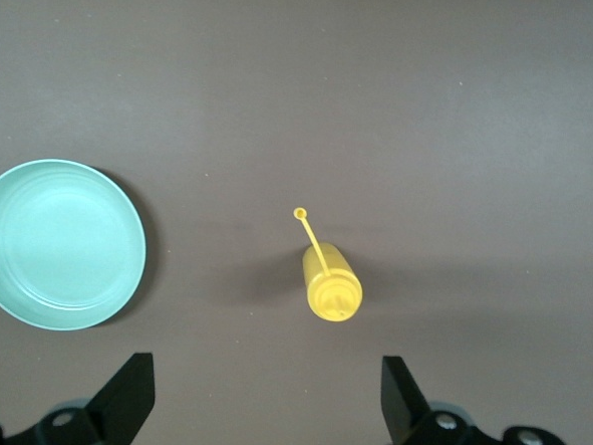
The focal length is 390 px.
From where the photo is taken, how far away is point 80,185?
45.0cm

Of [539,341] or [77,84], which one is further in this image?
[539,341]

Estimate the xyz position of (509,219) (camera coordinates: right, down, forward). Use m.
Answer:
(0.259, -0.004, 0.470)

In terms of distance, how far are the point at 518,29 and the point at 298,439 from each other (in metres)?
0.57

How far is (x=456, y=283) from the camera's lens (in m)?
0.48

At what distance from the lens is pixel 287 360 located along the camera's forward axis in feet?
1.59

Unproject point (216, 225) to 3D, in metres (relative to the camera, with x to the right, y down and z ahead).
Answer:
(-0.096, 0.004, 0.465)

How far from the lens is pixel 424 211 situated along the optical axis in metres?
0.47

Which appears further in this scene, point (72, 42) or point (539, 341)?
point (539, 341)

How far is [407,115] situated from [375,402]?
1.179 ft

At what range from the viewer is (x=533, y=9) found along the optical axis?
44.4cm

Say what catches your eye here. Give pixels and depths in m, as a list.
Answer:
- yellow squeeze bottle (333, 285): 0.324 m
- mint green plate (59, 243): 0.460 m

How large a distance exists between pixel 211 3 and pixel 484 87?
33.0cm

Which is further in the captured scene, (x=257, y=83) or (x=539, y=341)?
(x=539, y=341)

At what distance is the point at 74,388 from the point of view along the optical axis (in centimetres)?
48.5

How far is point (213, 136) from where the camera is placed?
0.45m

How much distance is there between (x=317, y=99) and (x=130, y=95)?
21.6 centimetres

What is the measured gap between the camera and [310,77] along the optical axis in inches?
17.62
